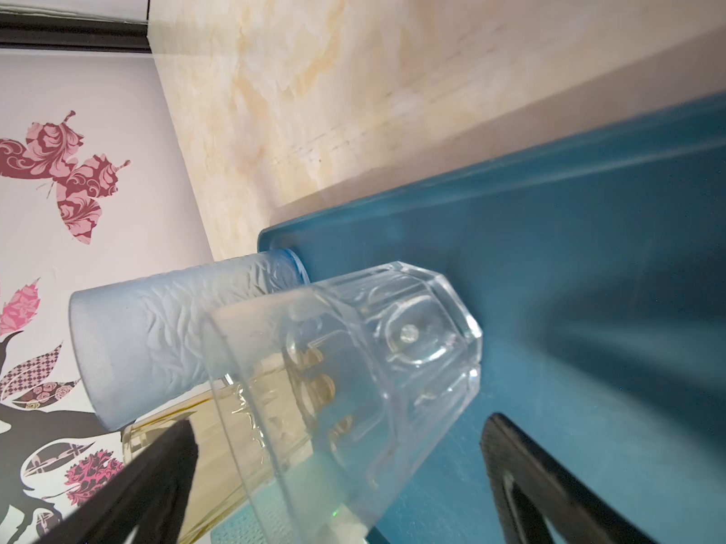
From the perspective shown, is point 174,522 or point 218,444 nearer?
point 174,522

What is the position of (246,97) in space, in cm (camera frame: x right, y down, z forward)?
(-9.3, -13.0, 23.2)

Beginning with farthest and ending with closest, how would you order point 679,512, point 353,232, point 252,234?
point 252,234 > point 353,232 > point 679,512

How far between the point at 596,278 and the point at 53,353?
2.159 ft

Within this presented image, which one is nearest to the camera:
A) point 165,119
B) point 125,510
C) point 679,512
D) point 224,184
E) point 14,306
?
point 125,510

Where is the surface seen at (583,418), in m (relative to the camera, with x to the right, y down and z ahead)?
(0.070, 0.044, 0.106)

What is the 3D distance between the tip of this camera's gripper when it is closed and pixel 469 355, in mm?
60

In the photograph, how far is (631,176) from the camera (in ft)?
0.256

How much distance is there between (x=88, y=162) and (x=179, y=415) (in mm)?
469

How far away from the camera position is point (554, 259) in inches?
3.82

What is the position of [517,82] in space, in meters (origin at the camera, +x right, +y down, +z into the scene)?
(0.046, -0.053, 0.093)

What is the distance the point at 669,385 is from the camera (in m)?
0.086

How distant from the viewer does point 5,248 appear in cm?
39.8

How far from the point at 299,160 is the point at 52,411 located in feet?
1.880

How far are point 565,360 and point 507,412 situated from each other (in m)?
0.036

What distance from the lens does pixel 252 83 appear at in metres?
0.217

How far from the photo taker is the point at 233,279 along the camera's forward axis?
20.1 cm

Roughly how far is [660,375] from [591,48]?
80 millimetres

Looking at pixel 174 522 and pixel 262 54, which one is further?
pixel 262 54

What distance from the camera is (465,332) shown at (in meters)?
0.125

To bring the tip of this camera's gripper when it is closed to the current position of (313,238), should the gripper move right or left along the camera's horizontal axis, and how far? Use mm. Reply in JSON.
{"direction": "left", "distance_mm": 26}

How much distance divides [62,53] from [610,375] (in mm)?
703

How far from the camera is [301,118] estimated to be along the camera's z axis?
0.183m

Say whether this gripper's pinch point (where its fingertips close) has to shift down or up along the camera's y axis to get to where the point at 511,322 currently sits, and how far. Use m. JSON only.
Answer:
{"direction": "up", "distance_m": 0.030}

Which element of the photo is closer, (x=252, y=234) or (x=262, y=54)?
(x=262, y=54)

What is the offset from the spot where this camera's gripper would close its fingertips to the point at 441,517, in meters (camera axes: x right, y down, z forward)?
(0.053, 0.087, 0.092)

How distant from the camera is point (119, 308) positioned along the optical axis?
164 millimetres
